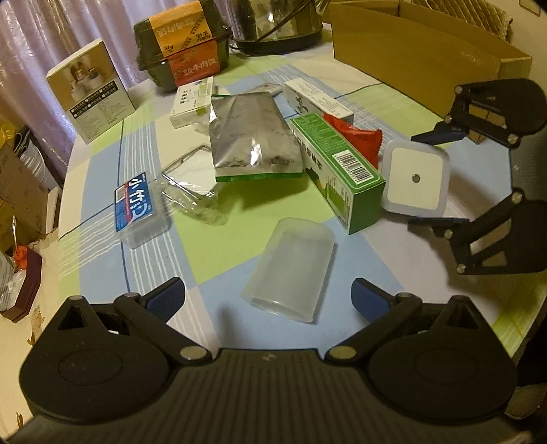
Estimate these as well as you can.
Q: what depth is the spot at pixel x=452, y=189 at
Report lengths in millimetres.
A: 219 millimetres
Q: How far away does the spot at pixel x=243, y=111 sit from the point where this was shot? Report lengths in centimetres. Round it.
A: 25 centimetres
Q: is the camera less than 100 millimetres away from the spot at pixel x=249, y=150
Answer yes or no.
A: no
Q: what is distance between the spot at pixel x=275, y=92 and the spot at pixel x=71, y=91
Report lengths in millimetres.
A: 389 millimetres
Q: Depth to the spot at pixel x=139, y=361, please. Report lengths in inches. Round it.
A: 2 inches
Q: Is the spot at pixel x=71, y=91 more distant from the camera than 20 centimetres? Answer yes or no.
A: yes
